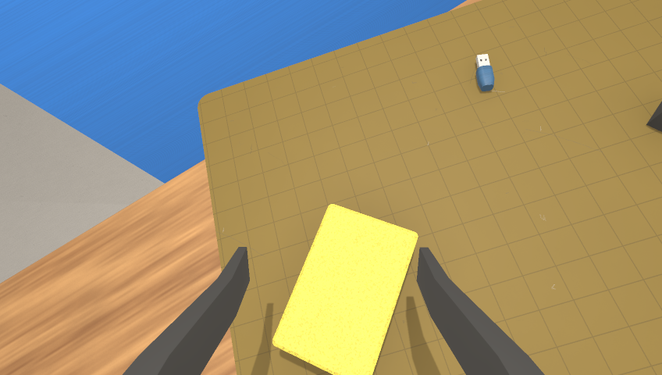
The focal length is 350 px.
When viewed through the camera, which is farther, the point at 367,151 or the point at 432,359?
the point at 367,151

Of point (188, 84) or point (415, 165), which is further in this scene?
point (188, 84)

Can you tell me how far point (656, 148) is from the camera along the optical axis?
23.9cm

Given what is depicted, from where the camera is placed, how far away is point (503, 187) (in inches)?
9.70

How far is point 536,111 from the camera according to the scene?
262 millimetres

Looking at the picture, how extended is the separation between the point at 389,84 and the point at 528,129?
111 mm

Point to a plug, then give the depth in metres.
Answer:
(484, 73), 0.268 metres

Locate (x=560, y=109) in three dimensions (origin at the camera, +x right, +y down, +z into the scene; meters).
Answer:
(0.169, -0.057, 0.259)

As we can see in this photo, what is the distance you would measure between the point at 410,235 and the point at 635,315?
5.46 inches

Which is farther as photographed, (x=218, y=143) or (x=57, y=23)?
(x=57, y=23)

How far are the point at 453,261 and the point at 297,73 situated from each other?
0.661 ft

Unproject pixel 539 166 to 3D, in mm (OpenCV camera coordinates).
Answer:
(146, -14, 247)

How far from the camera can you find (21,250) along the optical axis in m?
1.03

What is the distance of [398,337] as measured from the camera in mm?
224

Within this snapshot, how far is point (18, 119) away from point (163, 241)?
1372mm

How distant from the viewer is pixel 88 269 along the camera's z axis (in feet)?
0.91

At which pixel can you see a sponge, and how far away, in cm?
[347, 293], 20.7 cm

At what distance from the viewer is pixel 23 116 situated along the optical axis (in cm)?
122.5

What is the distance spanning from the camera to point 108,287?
270 millimetres
